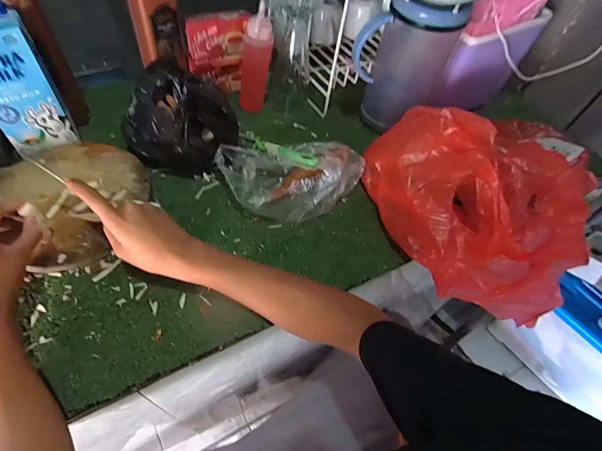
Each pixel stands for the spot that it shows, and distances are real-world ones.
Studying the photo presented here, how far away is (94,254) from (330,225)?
13.49 inches

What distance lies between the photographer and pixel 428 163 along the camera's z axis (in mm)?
495

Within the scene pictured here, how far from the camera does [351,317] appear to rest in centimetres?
39.7

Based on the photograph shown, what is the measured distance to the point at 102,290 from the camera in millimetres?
428

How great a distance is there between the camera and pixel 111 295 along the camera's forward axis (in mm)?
424

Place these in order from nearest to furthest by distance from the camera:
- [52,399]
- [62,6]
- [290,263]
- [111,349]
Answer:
[52,399] < [111,349] < [290,263] < [62,6]

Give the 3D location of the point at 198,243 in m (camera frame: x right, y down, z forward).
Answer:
(-0.128, 0.023, 0.413)

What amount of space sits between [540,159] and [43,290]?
68.4 cm

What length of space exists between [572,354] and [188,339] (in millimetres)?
1366

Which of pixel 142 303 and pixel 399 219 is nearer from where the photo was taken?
pixel 142 303

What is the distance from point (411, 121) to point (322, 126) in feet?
0.642

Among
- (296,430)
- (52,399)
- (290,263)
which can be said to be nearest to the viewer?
(52,399)

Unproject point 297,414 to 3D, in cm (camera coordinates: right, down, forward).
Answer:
(-0.6, 32.0, 56.1)

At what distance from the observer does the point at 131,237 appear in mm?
384

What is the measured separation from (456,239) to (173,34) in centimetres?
57.2

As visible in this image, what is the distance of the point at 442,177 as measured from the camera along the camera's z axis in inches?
18.37

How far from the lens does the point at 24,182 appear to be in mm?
501

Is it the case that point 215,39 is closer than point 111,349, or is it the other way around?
point 111,349

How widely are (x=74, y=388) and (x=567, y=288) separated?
1.472 meters

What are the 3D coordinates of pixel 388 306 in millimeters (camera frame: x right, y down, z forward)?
(367, 349, 1471)

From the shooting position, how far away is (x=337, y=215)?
54.3 cm

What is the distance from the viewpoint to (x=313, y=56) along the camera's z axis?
0.750 metres

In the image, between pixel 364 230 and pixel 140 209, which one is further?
pixel 364 230
